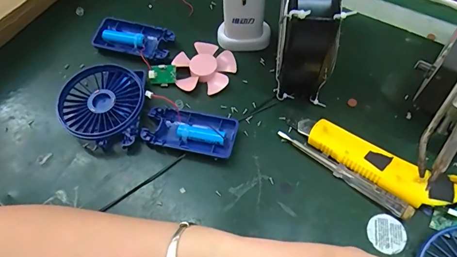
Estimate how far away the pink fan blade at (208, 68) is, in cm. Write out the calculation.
Opposite edges: (171, 63), (236, 63)
Actual size parallel to the image plane ≈ 7.5 cm
Size in pixels = 236 - 171 = 65 px
Focal length ≈ 360 px
Distance from the camera = focal length * actual size / size in pixels = 360 * 7.5 / 65 = 41.5 cm
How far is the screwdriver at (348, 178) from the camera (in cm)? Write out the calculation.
Opposite edges: (279, 131), (411, 217)
Actual size parallel to the image plane ≈ 15.0 cm
Size in pixels = sqrt((411 - 279)^2 + (217 - 131)^2) = 158 px
Distance from the camera = focal length * actual size / size in pixels = 360 * 15.0 / 158 = 34.2 cm
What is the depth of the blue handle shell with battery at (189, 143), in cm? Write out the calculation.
Opposite edges: (141, 128), (233, 146)
Actual size parallel to the image plane ≈ 9.6 cm
Size in pixels = sqrt((233 - 141)^2 + (146 - 128)^2) = 94 px
Distance from the camera = focal length * actual size / size in pixels = 360 * 9.6 / 94 = 36.8 cm
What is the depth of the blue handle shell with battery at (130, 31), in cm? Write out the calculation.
Opposite edges: (94, 35), (169, 51)
Actual size parallel to the image plane ≈ 9.3 cm
Size in pixels = sqrt((169 - 94)^2 + (51 - 35)^2) = 77 px
Distance from the camera = focal length * actual size / size in pixels = 360 * 9.3 / 77 = 43.5 cm
